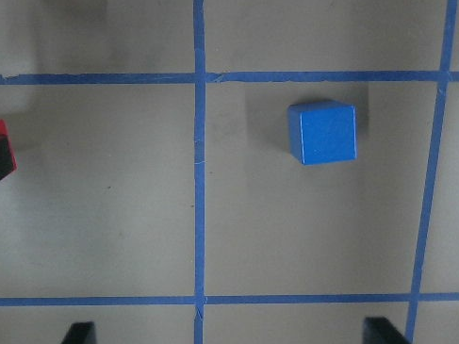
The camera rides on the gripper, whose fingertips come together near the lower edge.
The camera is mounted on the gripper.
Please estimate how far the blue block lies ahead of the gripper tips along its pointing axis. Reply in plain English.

Approx. 9.3 in.

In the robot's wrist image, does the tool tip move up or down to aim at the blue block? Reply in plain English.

Should be up.

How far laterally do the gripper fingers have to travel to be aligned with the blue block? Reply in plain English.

It comes to 3.8 in right.

